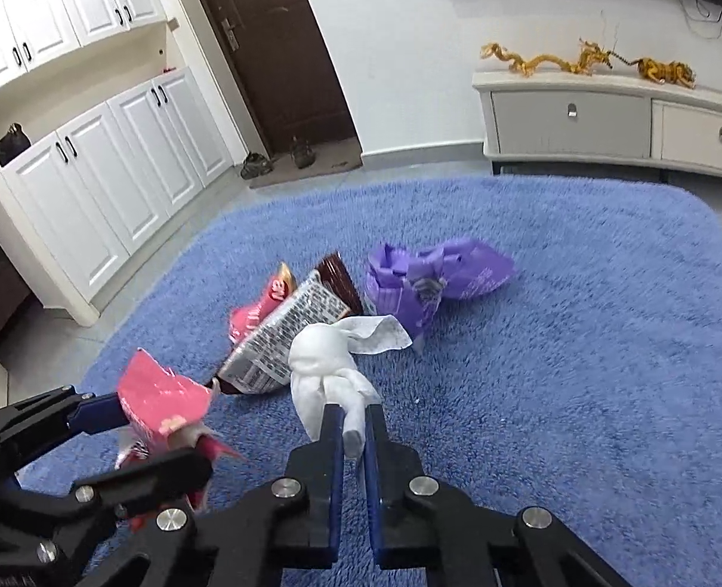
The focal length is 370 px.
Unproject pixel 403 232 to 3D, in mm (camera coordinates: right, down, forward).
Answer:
(35, -51, 305)

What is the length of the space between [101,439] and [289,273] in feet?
0.669

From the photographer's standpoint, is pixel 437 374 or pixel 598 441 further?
pixel 437 374

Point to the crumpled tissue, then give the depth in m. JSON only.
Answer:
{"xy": [330, 364], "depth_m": 0.141}

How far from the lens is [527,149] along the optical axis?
3.726 ft

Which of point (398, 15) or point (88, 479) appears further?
point (398, 15)

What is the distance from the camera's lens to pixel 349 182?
1.730m

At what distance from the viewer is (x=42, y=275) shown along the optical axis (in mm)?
1335

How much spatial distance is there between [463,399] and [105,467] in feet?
0.821

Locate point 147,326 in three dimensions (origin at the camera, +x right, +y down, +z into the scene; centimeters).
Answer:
(-22.0, 3.0, 33.2)

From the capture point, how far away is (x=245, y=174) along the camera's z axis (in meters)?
2.347

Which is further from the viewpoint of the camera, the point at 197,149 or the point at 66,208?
the point at 197,149

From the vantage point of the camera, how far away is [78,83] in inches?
55.80

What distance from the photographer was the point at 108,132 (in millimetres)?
1506

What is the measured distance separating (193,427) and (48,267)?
72.67 inches

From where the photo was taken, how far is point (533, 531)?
0.191 feet

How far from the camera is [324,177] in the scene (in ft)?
6.196

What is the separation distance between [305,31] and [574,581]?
8.073 ft
